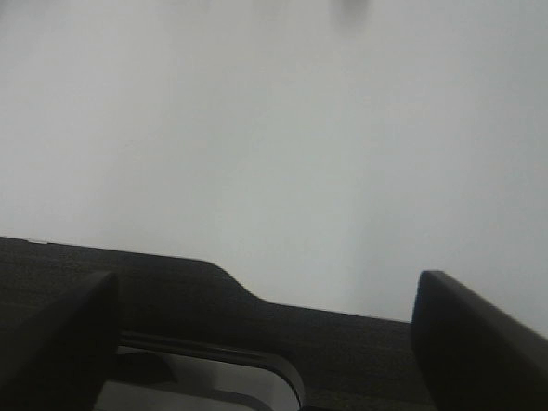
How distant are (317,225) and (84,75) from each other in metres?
0.244

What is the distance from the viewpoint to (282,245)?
0.363 metres

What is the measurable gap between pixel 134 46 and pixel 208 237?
7.21 inches

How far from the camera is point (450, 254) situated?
13.58 inches

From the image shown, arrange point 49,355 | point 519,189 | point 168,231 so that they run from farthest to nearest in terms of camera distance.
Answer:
point 168,231
point 519,189
point 49,355

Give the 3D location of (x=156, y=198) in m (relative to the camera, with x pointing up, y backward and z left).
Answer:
(0.006, -0.383, 0.097)

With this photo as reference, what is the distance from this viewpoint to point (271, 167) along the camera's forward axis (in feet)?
1.221

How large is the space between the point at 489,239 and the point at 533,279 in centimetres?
3.9

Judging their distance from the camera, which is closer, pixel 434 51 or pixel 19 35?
pixel 434 51

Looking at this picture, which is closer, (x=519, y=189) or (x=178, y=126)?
(x=519, y=189)

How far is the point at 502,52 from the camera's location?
357 mm

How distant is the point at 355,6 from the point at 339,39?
3.1cm

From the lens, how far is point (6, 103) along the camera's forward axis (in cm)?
41.5

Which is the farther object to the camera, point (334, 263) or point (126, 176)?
point (126, 176)

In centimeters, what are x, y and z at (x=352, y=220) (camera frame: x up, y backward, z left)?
(-1.1, -35.8, -6.0)

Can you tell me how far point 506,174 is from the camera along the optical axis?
0.346 meters

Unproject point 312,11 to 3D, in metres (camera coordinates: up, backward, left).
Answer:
(0.163, -0.384, -0.032)

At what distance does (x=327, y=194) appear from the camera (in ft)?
1.191

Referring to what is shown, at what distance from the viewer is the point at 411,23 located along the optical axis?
14.58 inches

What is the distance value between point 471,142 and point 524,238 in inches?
3.09

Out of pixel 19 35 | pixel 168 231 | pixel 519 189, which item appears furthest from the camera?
pixel 19 35

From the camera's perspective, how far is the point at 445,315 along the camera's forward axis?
0.105 m

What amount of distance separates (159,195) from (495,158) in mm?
263
